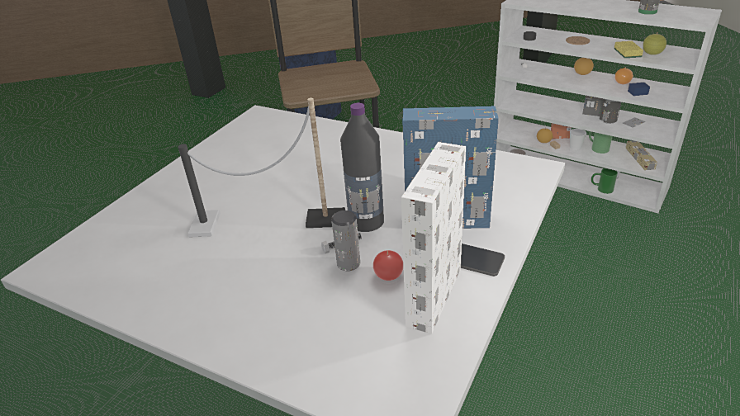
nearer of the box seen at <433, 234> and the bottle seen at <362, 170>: box
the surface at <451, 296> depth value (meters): 1.2
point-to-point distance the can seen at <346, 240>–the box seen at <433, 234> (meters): 0.3
